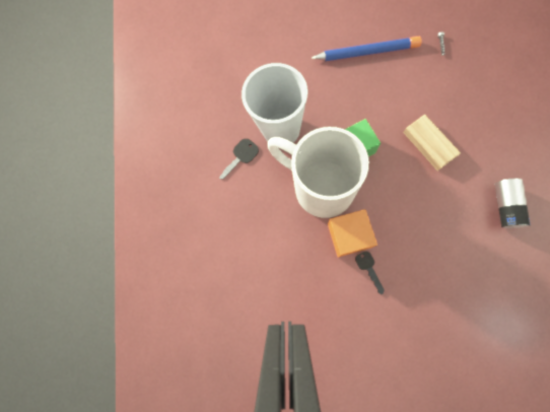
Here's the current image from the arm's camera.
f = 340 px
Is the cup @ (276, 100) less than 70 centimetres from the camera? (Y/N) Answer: Y
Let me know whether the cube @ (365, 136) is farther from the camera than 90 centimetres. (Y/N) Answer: N
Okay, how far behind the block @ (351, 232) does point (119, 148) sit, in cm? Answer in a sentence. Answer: Measured from the camera, point (119, 148) sits behind the block @ (351, 232) by 9.0 centimetres.
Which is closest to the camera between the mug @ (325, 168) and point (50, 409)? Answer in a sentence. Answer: The mug @ (325, 168) and point (50, 409) differ in depth, and the closer of them is the mug @ (325, 168).
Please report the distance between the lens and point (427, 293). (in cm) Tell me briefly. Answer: The distance between the lens and point (427, 293) is 36.1 centimetres.
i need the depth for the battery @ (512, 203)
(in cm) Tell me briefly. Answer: The battery @ (512, 203) sits 34.8 centimetres from the camera.
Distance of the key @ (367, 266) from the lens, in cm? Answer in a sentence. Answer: Along the camera's viewing axis, the key @ (367, 266) is 37.0 centimetres out.
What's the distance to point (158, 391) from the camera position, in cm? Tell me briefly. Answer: Point (158, 391) is at a depth of 36.9 centimetres.
